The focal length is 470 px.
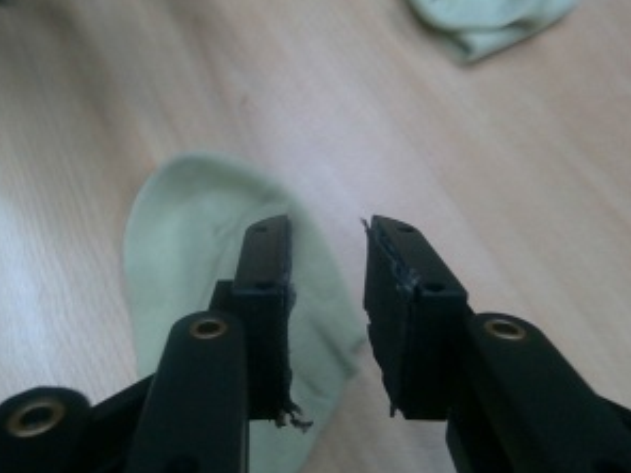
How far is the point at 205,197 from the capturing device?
0.17 m

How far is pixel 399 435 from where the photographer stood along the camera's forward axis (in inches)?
6.20

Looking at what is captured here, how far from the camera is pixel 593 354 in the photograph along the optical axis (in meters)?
0.18

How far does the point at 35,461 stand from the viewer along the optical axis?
0.05 m

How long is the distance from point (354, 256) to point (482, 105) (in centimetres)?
10.5

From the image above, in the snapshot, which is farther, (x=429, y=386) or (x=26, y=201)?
(x=26, y=201)

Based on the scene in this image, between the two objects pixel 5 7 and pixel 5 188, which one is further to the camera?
pixel 5 7

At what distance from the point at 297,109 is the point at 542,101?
0.12 meters

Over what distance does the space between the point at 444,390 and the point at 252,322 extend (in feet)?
0.12

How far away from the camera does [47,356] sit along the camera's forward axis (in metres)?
0.14

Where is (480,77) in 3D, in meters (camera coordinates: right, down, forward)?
(0.081, -0.078, 0.234)

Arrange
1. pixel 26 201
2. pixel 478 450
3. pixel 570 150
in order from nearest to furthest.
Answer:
pixel 478 450 < pixel 26 201 < pixel 570 150

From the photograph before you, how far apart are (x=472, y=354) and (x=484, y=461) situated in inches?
0.58

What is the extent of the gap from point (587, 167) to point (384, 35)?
0.11 m

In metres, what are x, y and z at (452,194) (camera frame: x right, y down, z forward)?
(0.058, -0.018, 0.202)

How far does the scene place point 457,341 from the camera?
3.05 inches

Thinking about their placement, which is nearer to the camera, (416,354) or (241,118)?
(416,354)

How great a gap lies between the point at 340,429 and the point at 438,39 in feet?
0.63

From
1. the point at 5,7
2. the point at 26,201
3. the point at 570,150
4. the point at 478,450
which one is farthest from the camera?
the point at 570,150

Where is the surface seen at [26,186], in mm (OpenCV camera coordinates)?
(-107, -19, 164)

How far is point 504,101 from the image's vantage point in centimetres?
23.0

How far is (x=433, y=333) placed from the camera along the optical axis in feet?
0.26

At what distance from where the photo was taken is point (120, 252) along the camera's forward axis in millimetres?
161
